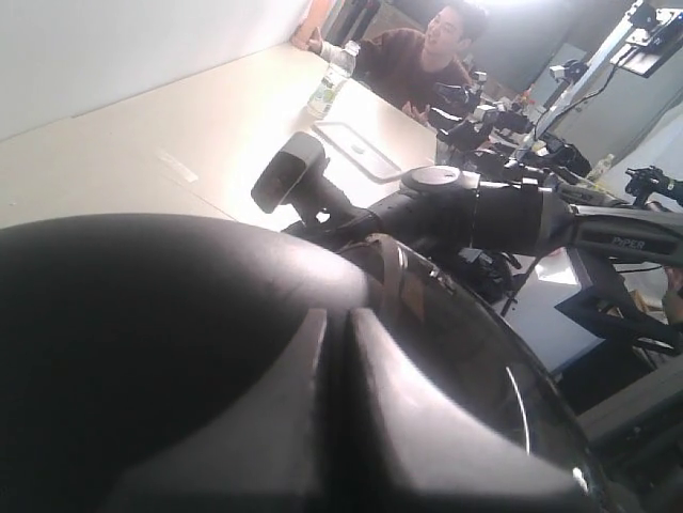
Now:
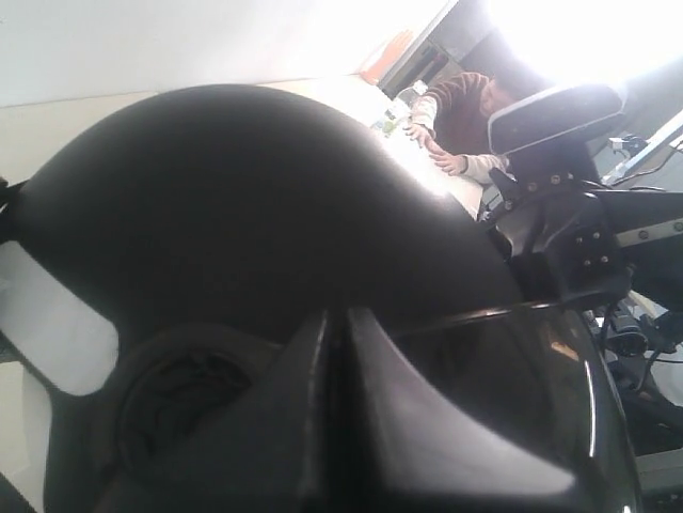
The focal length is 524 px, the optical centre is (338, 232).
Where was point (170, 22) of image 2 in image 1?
[64, 41]
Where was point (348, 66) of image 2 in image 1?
[277, 35]
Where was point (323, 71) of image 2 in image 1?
[250, 47]
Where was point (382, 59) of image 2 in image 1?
[310, 20]
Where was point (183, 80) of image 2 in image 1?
[97, 95]
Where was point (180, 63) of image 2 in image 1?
[89, 79]
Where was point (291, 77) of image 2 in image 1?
[217, 62]
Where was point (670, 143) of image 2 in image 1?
[611, 60]
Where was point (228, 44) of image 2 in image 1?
[138, 46]
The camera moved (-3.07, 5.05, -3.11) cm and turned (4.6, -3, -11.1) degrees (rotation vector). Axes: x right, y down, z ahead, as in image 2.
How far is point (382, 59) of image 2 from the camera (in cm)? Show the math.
Match in image 1: (310, 20)
Lens distortion: small
Corrected for the turn = (310, 20) rotated by (-4.6, 3, 11.1) degrees = (374, 68)
Parallax in y = 68 - 59 = 9 px, too small to triangulate
Depth by eye: about 196.4 cm
